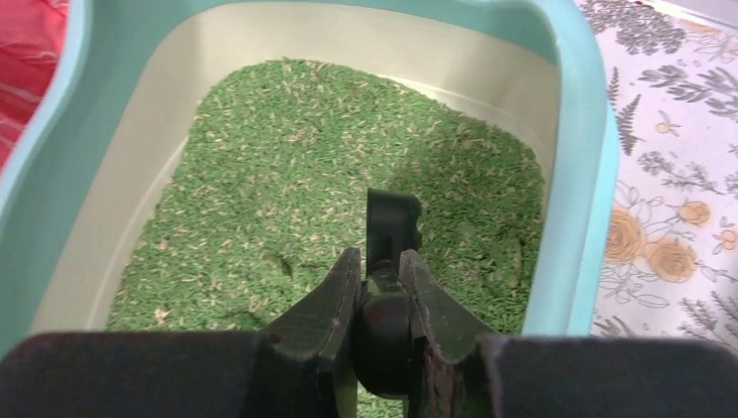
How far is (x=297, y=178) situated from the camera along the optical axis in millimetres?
348

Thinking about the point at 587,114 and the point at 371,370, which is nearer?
the point at 371,370

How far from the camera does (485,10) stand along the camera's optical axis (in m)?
0.20

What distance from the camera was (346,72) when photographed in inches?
13.90

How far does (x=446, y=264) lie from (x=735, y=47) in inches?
10.75

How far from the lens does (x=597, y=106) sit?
165 mm

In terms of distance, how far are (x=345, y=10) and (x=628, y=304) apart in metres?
0.28

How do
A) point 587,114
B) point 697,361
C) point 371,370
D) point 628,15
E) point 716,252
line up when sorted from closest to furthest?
1. point 697,361
2. point 371,370
3. point 587,114
4. point 716,252
5. point 628,15

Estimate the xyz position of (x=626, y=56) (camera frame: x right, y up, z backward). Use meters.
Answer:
(0.202, 0.119, -0.330)

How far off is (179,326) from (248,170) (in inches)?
5.22

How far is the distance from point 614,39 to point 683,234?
15.9 cm

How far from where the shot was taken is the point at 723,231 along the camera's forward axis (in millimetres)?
291

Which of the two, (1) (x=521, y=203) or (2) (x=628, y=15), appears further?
(2) (x=628, y=15)

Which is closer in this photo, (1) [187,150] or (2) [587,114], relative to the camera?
(2) [587,114]

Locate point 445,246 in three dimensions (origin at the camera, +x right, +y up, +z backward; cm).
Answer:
(5.6, -2.7, -31.6)

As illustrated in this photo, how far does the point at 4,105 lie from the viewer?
0.33m

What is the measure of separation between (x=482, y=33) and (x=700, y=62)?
0.643 ft

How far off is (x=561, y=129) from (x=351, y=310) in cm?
11.8

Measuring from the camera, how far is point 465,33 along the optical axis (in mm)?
256

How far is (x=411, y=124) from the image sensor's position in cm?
34.1

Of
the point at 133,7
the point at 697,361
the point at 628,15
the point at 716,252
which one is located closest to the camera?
the point at 697,361

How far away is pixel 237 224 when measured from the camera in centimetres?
35.3

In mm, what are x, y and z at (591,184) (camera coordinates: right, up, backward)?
(89, 10, -170)
